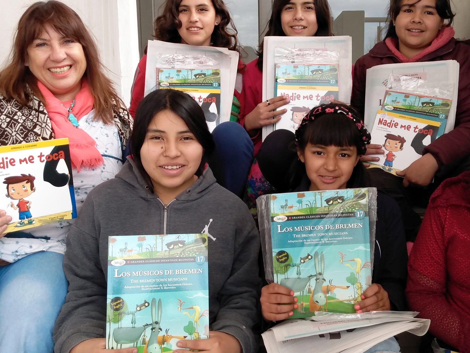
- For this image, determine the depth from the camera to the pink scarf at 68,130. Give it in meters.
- Somewhere near 1.656 meters.
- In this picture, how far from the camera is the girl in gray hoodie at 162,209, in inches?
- Depth: 60.4 inches.
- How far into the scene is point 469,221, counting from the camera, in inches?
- Somewhere near 57.5 inches.
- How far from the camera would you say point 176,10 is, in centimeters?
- Looks like 209.8 centimeters.
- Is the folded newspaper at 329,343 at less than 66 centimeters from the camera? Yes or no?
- no
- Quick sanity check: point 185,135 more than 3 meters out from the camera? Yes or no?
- no
